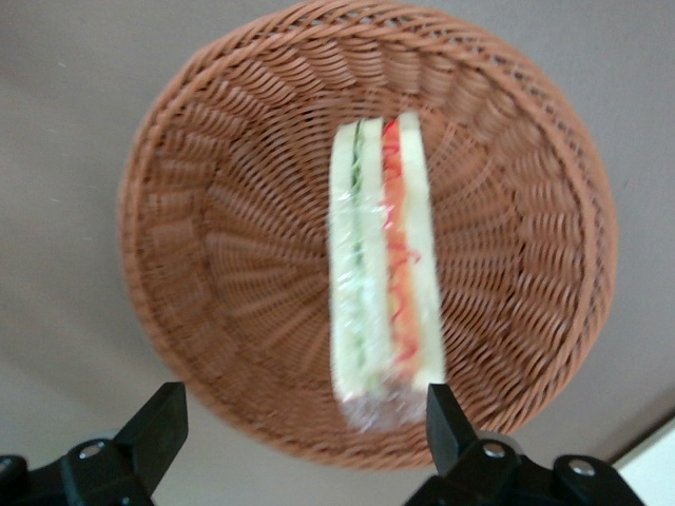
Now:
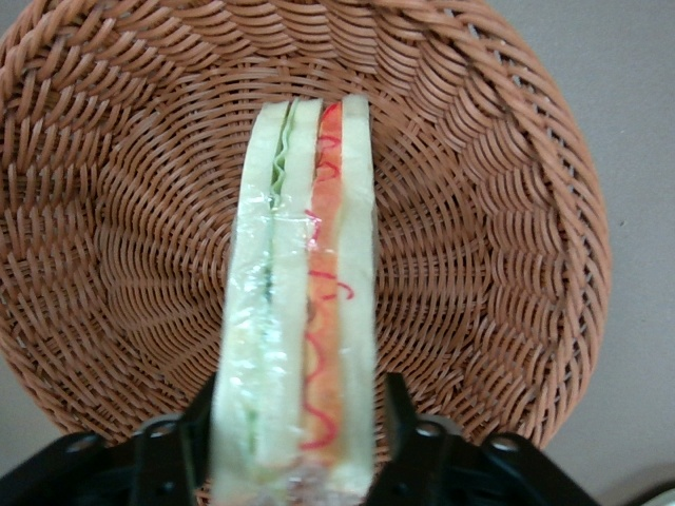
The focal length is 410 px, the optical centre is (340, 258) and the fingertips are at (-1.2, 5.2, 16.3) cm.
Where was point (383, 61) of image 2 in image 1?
[424, 85]
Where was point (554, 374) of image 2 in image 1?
[581, 307]
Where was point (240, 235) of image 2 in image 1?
[334, 224]
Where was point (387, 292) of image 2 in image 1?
[443, 260]
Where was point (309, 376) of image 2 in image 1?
[395, 315]
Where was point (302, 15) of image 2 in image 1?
[362, 59]
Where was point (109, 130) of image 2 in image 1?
[214, 159]
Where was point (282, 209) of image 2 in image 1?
[362, 203]
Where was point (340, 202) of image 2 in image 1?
[404, 195]
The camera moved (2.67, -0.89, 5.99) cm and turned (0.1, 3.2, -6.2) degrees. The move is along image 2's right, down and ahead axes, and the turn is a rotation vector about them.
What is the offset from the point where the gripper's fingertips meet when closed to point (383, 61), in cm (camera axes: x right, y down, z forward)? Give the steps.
Match in image 1: (424, 85)
Lens distortion: small
Without the rotation = (424, 85) rotated by (-0.1, -3.2, 6.2) degrees = (418, 96)
Parallax in x = 418 - 383 = 35 px
Pixels from centre = 418 - 340 = 78 px
Depth = (focal length · move right - pixels from centre · move ahead) / parallax = (410 · 2.67 - 78 · 5.99) / 35 = (1094.7 - 467.22) / 35 = 627.48 / 35 = 17.9 cm
Right of the camera = (x - centre x) · depth / focal length = (383 - 340) · 17.9 / 410 = 1.9 cm
Down from the camera = (y - centre y) · depth / focal length = (61 - 258) · 17.9 / 410 = -8.6 cm
From the fingertips = (right, down, depth) - fingertips = (1.9, -8.6, 17.9) - (-1.2, 5.2, 16.3) = (3.1, -13.8, 1.6) cm
Would closing now pinch that exact spot? no
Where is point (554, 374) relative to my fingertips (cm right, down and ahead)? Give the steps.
Match in image 1: (581, 307)
Lens distortion: small
Without the rotation = (581, 307) rotated by (-0.1, -3.2, 6.2) degrees = (545, 330)
Parallax in y = 330 - 374 = -44 px
Pixels from centre = 330 - 258 = 72 px
Depth = (focal length · move down - pixels from centre · move ahead) / parallax = (410 · (-0.89) - 72 · 5.99) / (-44) = (-364.9 - 431.28) / (-44) = -796.18 / (-44) = 18.1 cm
Right of the camera = (x - centre x) · depth / focal length = (554 - 340) · 18.1 / 410 = 9.4 cm
Down from the camera = (y - centre y) · depth / focal length = (374 - 258) · 18.1 / 410 = 5.1 cm
From the fingertips = (right, down, depth) - fingertips = (9.4, 5.1, 18.1) - (-1.2, 5.2, 16.3) = (10.6, -0.1, 1.8) cm
Would closing now pinch that exact spot? no
